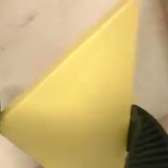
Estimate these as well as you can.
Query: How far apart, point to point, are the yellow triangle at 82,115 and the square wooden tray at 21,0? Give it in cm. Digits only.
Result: 5.1
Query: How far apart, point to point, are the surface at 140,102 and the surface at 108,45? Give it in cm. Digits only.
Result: 5.1
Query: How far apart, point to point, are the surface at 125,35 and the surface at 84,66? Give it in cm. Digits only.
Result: 1.8
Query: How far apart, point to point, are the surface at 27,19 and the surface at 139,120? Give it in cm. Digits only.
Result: 5.8
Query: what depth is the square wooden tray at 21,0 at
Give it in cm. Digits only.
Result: 11.7
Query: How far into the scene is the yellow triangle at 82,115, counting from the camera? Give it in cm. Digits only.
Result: 11.4
